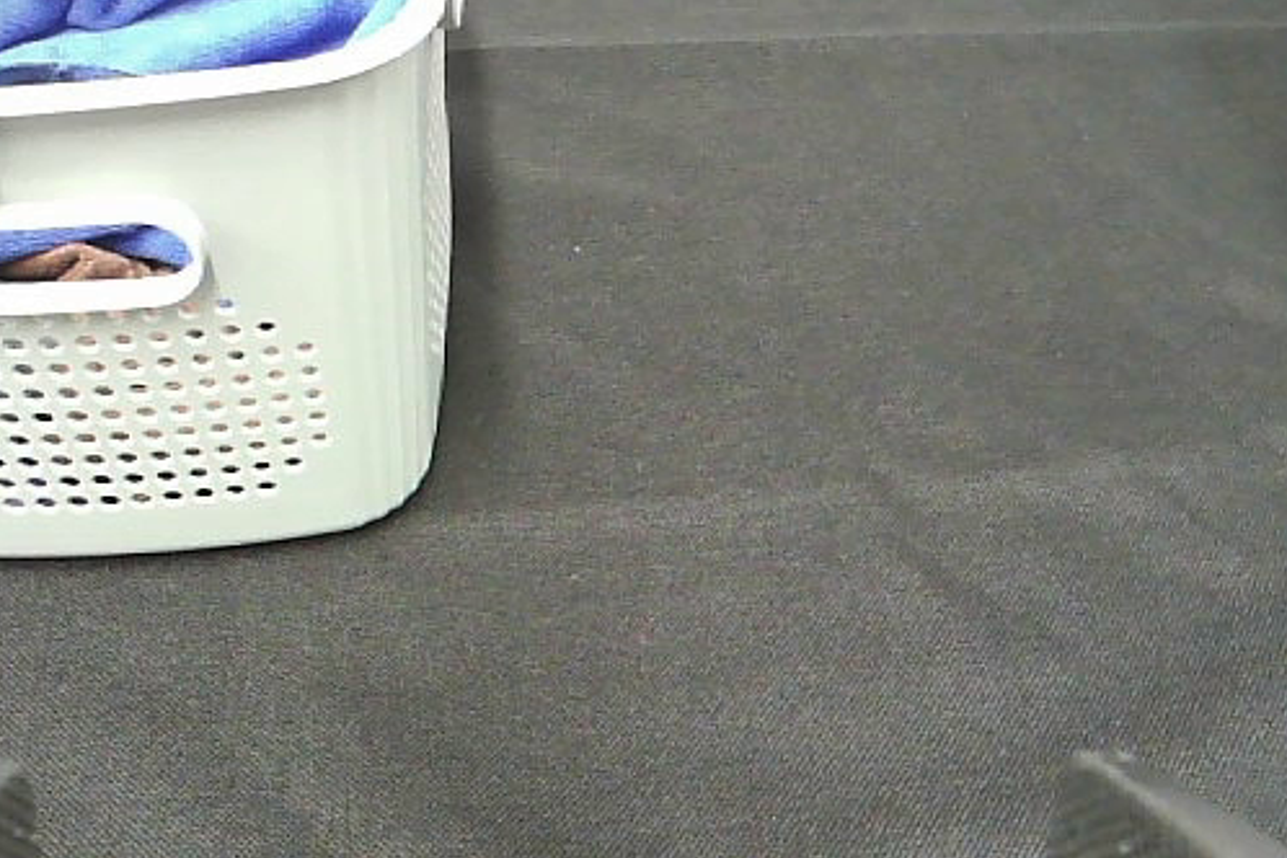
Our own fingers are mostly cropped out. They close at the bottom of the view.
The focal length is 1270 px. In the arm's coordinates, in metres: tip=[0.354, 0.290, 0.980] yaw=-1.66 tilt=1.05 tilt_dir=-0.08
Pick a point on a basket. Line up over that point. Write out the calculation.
Basket: at (112, 394)
Spot straight below the gripper: below the image
Gap right in the image ~ -0.130 m
Gap up in the image ~ 0.223 m
Image right, in the arm's axes = (cos(yaw), sin(yaw)) = (cos(-1.66), sin(-1.66)) = (-0.089, -0.996)
Image up, in the arm's axes = (-sin(yaw), cos(yaw)) = (0.996, -0.089)
Move = gap right * image right + gap up * image up = -0.130 * (-0.089, -0.996) + 0.223 * (0.996, -0.089) = (0.234, 0.110) m
New position = tip + move = (0.354, 0.290) + (0.234, 0.110) = (0.588, 0.400) m
Length of the move = sqrt(0.234**2 + 0.110**2) = 0.259 m
Lined up already (within 0.02 m)? 0.259 >= 0.02, so no
